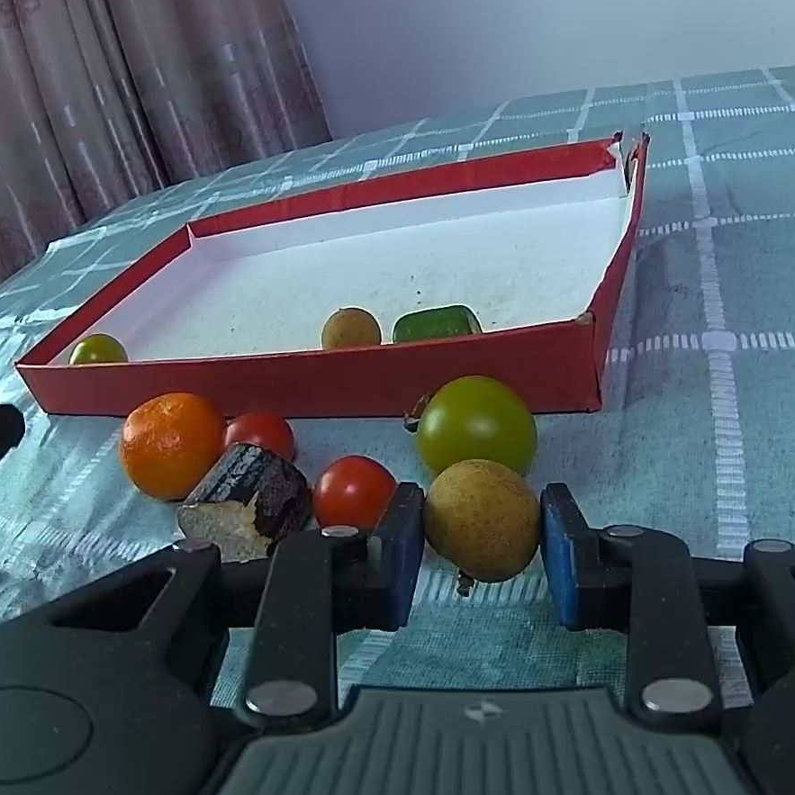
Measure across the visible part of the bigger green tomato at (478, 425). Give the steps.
Actual span ≈ 3.4 cm
Endpoints: (417, 427), (535, 425)
Span in pixels = √((535 − 417)² + (427 − 425)²) = 118 px
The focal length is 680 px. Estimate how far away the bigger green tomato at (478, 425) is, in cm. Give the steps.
Depth = focal length × actual span / span in pixels = 680 × 3.4 / 118 = 19.6 cm
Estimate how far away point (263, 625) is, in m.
0.07
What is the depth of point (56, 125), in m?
0.91
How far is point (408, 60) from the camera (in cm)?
126.2
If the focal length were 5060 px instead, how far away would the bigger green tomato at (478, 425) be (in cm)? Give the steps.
Depth = focal length × actual span / span in pixels = 5060 × 3.4 / 118 = 145.8 cm
